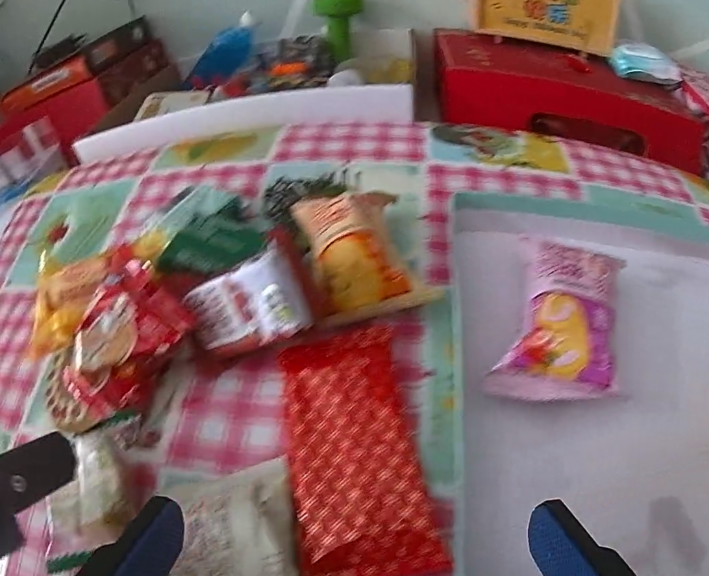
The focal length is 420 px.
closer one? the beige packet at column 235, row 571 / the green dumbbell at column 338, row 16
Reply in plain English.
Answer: Of the two, the beige packet at column 235, row 571 and the green dumbbell at column 338, row 16, the one nearest the camera is the beige packet.
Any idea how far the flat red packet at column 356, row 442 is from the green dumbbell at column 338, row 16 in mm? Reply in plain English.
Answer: The Euclidean distance from the flat red packet at column 356, row 442 to the green dumbbell at column 338, row 16 measures 610 mm.
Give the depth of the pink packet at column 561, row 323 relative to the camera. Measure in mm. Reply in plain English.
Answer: The pink packet at column 561, row 323 appears at a camera distance of 171 mm.
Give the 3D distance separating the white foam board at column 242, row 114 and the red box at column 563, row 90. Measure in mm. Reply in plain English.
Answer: Measured point to point, the white foam board at column 242, row 114 and the red box at column 563, row 90 are 343 mm apart.
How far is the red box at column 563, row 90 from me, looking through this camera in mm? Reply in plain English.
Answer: The depth of the red box at column 563, row 90 is 395 mm.
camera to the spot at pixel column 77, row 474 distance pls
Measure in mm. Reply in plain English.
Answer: From the lens, the spot at pixel column 77, row 474 is about 158 mm away.
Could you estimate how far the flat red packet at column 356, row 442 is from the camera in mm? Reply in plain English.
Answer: The distance between the camera and the flat red packet at column 356, row 442 comes out to 171 mm.
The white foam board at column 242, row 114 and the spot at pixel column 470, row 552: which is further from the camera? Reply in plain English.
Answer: Of the white foam board at column 242, row 114 and the spot at pixel column 470, row 552, the more distant from the viewpoint is the white foam board at column 242, row 114.
